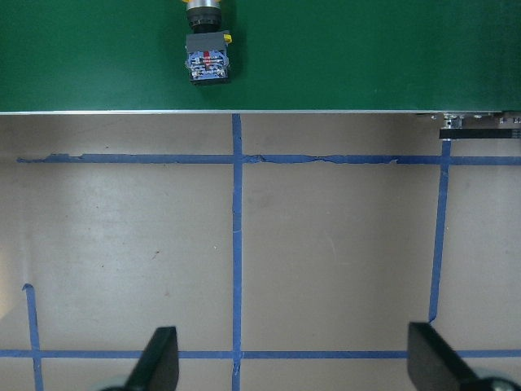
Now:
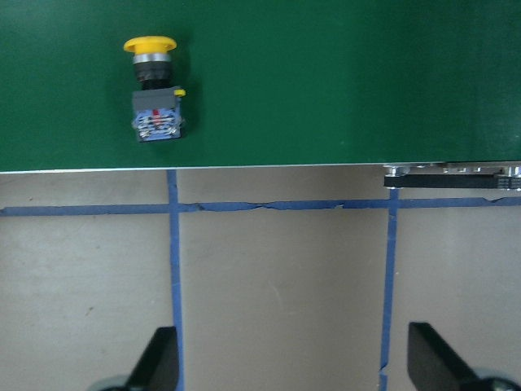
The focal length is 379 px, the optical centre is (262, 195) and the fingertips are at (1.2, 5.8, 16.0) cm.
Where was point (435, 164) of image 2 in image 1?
[492, 113]
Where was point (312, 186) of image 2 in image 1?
[368, 140]
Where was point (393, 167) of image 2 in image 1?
[451, 116]
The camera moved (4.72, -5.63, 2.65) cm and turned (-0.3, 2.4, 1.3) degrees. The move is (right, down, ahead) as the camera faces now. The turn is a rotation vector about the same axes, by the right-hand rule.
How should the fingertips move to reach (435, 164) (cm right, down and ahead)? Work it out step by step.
Match in image 1: (492, 113)
Lens distortion: small
Without the rotation = (492, 113) rotated by (0.3, -2.4, -1.3) degrees = (469, 108)
Disparity in y = 108 - 164 = -56 px
Pixels from centre = 108 - 195 = -87 px
Depth = (focal length * move down - pixels from centre * move ahead) / disparity = (379 * (-5.63) - (-87) * 2.65) / (-56) = (-2133.77 - (-230.55)) / (-56) = -1903.22 / (-56) = 34.0 cm
Right of the camera = (x - centre x) * depth / focal length = (435 - 262) * 34.0 / 379 = 15.5 cm
Down from the camera = (y - centre y) * depth / focal length = (164 - 195) * 34.0 / 379 = -2.8 cm
Offset = (right, down, depth) - fingertips = (15.5, -2.8, 34.0) - (1.2, 5.8, 16.0) = (14.3, -8.6, 18.0) cm
Between the fingers? no
